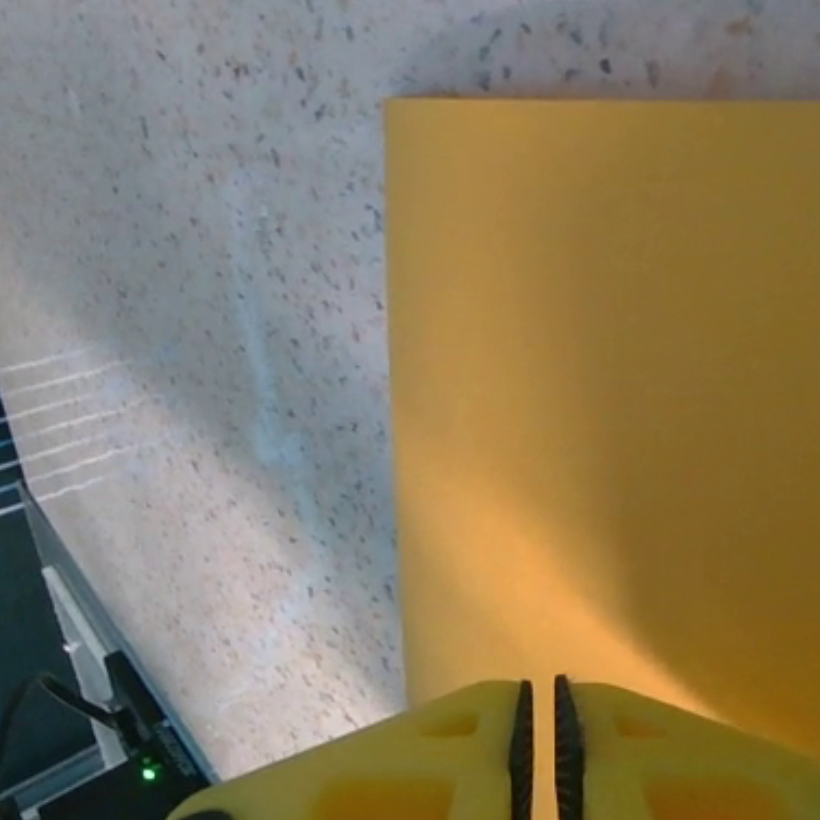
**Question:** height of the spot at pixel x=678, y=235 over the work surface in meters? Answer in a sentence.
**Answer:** It's 0.000 meters up.

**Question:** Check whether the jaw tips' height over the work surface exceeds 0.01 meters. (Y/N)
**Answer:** Y.

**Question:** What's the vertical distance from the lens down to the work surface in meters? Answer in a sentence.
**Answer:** It's 0.075 meters up.

